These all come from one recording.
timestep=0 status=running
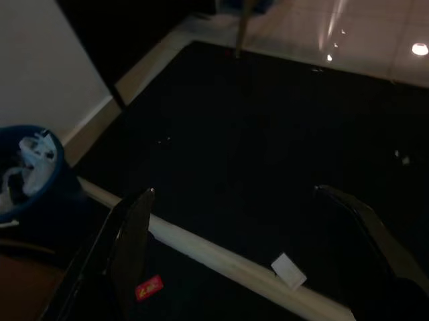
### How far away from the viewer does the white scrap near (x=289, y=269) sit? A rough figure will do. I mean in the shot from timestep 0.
Roughly 29 inches from the viewpoint.

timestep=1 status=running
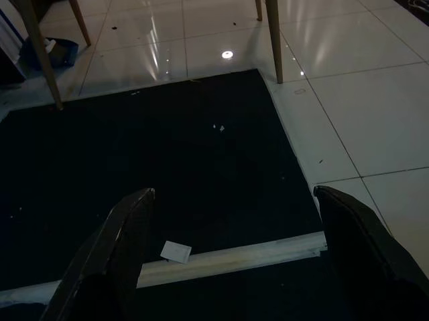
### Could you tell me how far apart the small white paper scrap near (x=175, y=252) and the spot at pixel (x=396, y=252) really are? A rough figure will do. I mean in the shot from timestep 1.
Roughly 33 inches.

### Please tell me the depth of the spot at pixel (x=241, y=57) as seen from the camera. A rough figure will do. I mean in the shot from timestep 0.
It's about 52 inches away.

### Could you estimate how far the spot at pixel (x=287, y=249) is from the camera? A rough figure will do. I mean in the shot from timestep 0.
Roughly 31 inches.

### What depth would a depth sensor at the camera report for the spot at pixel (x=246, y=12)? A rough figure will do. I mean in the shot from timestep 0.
It's 46 inches away.

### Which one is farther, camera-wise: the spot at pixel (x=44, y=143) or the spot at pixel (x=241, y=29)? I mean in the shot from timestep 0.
The spot at pixel (x=241, y=29), it's more distant.

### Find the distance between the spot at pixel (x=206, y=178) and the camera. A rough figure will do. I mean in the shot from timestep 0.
Its depth is about 38 inches.

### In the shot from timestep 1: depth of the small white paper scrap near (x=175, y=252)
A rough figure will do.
Approximately 33 inches.

